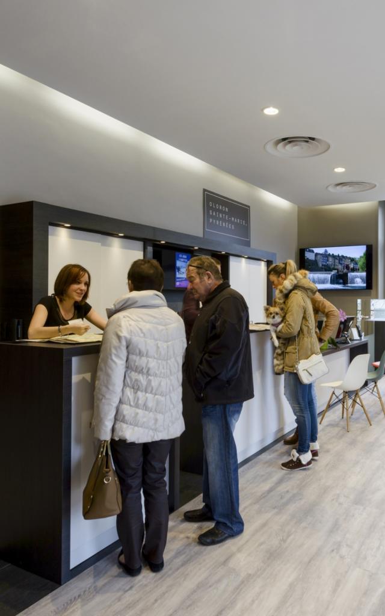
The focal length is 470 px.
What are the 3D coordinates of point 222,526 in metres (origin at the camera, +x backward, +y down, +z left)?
(-2.50, 1.17, -0.16)

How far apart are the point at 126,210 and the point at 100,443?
3271 millimetres

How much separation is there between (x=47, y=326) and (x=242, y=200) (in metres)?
4.91

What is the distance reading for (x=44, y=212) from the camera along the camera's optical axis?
3.66m

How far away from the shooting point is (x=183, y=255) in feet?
18.4

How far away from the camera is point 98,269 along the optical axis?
4.34 m

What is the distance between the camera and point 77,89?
3959mm

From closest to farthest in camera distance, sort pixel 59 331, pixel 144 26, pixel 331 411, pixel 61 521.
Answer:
pixel 61 521 < pixel 59 331 < pixel 144 26 < pixel 331 411

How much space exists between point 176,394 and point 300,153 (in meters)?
4.24

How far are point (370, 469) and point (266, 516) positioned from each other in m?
1.23

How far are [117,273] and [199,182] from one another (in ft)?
7.40

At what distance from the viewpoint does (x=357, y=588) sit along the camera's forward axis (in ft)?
6.86

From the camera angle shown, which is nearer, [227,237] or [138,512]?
[138,512]

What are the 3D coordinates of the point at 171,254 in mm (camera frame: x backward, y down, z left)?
(-5406, -625, 248)

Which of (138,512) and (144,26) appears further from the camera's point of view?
(144,26)

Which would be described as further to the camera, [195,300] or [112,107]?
[112,107]

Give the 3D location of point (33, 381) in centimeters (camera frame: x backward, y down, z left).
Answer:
(-216, 34, 74)

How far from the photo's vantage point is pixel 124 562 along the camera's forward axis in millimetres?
2211

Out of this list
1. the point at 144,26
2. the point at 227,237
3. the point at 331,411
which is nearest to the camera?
the point at 144,26

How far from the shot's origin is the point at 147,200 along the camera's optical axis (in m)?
5.32

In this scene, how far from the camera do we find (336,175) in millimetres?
6551

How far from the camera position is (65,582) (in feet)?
6.84

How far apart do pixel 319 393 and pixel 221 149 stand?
304 centimetres
